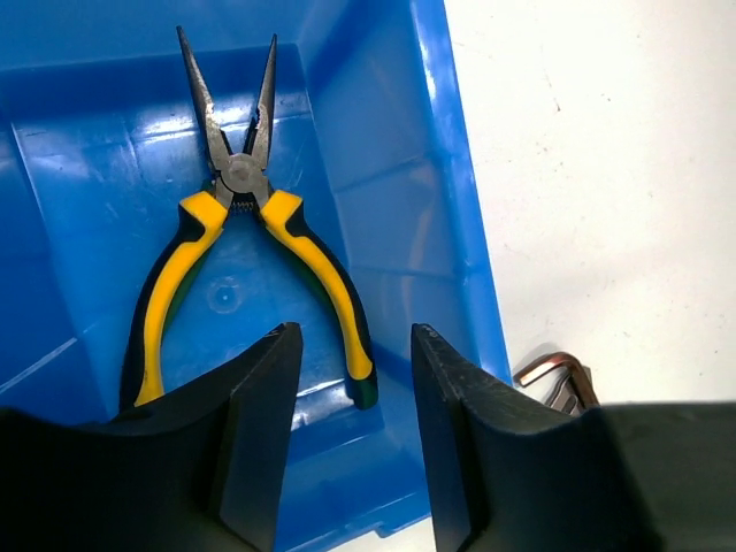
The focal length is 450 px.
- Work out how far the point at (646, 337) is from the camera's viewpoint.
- Approx. 31.1 cm.
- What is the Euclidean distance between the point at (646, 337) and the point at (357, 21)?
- Approx. 28.4 cm.
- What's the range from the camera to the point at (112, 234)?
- Approx. 19.4 cm.
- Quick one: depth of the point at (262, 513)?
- Approx. 10.1 cm.
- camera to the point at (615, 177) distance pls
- Approx. 29.0 cm.
